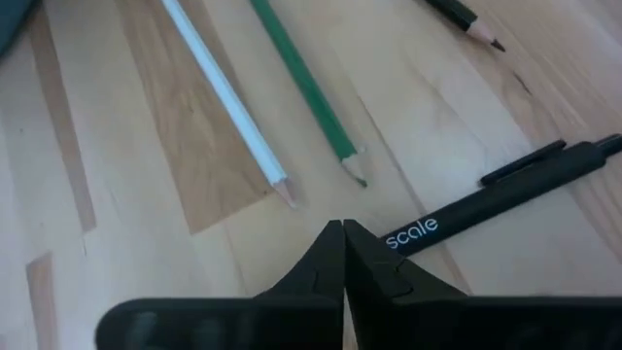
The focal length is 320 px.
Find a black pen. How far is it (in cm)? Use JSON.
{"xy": [554, 165], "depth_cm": 10.2}
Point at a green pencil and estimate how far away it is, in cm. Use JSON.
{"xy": [327, 120], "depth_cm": 12.7}
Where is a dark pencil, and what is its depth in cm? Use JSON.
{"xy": [454, 16], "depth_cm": 12.4}
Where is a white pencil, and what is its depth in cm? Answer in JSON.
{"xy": [266, 159], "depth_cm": 12.8}
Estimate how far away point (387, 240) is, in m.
0.110
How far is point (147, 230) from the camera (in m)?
0.140
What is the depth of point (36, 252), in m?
0.152
